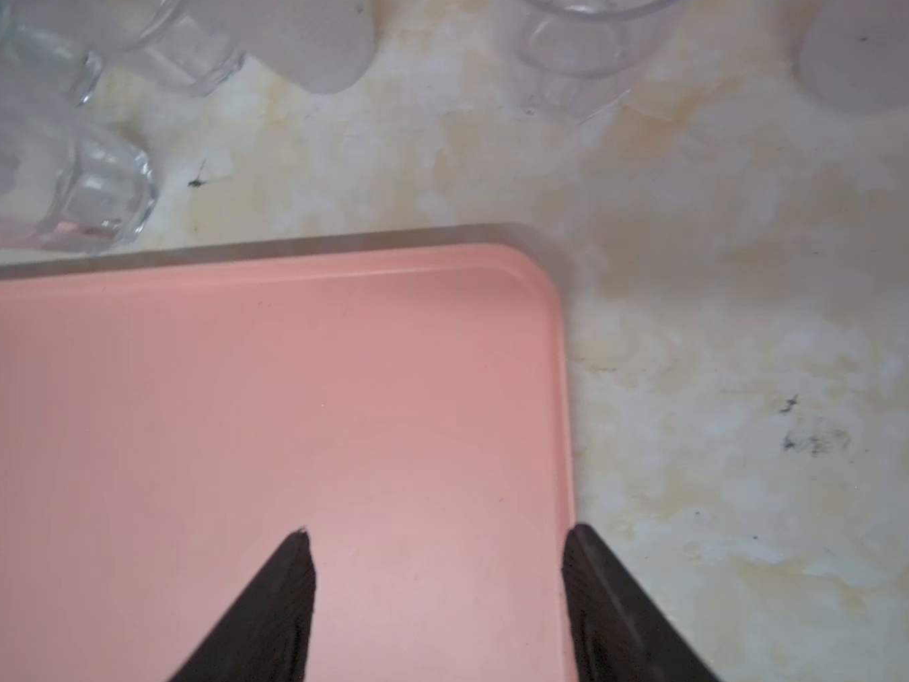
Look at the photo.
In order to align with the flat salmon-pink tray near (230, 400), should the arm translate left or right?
left
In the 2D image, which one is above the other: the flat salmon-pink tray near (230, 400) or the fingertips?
the flat salmon-pink tray near (230, 400)
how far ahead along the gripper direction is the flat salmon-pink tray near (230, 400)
12.9 cm
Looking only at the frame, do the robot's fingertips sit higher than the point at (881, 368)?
no
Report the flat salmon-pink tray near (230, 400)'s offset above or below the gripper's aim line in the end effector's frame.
down by 6.7 cm
